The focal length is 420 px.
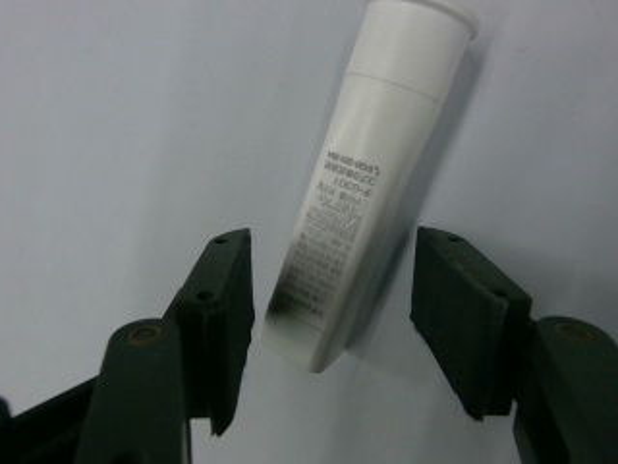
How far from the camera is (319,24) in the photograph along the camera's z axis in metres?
0.121

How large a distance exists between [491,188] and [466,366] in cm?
4.8

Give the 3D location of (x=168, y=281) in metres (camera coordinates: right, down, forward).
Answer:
(-0.050, 0.018, 0.150)

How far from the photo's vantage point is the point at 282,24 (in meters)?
0.126

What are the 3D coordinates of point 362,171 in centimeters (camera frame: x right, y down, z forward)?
(1.2, -1.4, 9.5)

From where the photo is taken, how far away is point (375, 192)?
0.313 ft

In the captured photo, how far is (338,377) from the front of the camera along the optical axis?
0.405 feet

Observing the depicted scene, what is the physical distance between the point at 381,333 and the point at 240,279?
51mm

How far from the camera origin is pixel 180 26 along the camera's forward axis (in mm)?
143

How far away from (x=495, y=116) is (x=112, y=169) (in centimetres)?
13.4

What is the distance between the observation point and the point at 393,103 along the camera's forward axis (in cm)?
9.1

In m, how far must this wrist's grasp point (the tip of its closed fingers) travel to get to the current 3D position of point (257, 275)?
0.032

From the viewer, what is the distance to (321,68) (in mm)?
122

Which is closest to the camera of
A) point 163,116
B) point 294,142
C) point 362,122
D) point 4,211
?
point 362,122

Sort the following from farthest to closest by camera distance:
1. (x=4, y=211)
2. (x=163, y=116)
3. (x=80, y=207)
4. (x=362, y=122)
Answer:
(x=4, y=211) > (x=80, y=207) > (x=163, y=116) > (x=362, y=122)

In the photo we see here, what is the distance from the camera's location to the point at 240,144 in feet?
0.441

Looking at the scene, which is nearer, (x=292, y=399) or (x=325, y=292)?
(x=325, y=292)

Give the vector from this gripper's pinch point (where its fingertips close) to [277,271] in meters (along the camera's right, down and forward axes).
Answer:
(-0.017, 0.005, 0.017)

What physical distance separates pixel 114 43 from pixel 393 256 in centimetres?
13.1

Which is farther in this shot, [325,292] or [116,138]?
[116,138]

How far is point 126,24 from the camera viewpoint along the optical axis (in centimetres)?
15.3

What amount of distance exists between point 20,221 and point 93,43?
0.286 feet

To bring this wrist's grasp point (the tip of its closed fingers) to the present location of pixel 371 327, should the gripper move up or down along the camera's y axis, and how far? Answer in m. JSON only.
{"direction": "down", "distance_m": 0.019}

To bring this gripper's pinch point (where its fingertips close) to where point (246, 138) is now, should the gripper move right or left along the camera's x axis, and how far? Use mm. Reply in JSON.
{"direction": "left", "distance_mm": 27}

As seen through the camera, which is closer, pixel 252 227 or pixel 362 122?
pixel 362 122

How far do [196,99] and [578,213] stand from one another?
0.117 meters

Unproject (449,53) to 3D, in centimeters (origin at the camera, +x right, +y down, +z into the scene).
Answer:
(3.0, -3.8, 8.9)
